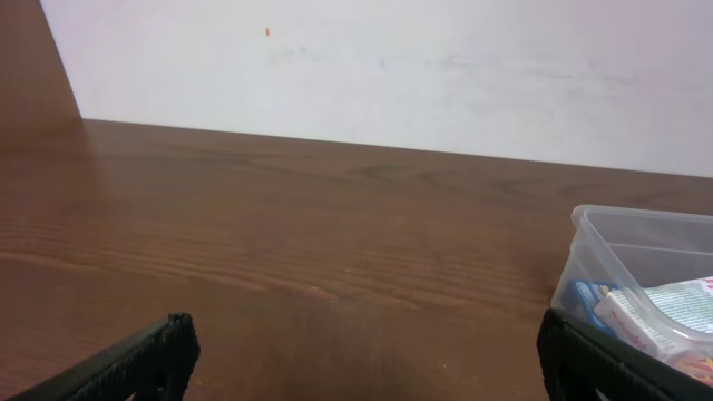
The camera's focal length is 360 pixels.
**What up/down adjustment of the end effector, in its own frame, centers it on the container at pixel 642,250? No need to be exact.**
It's 106 mm down.

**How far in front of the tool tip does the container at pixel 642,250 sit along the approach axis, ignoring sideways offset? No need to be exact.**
196 mm from the fingertips.

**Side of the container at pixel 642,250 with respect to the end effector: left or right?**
Pretty sure it's right.

